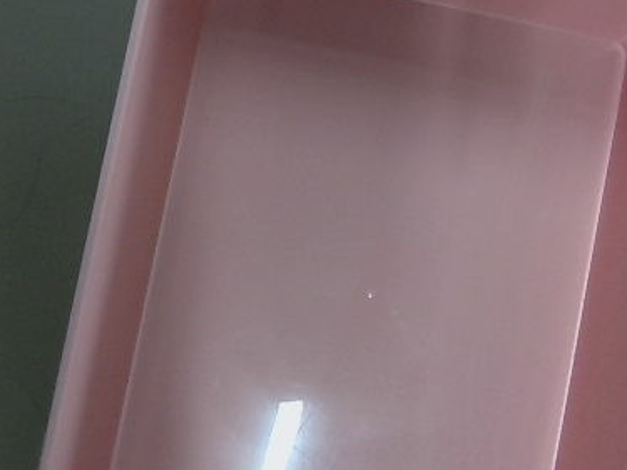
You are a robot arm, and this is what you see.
Which sits closer to the camera, the point at (x=141, y=158) or the point at (x=460, y=27), in this frame?
Answer:
point at (x=141, y=158)
Let me know the depth of the point at (x=438, y=362). [cm] Digits only.
Answer:
40.5
How far from the camera would you say the point at (x=397, y=420) is, in cm? Digits only.
Answer:
40.5
Is the point at (x=298, y=126) nearer than 60 centimetres to the camera or not? Reply YES or NO.
Answer:
YES
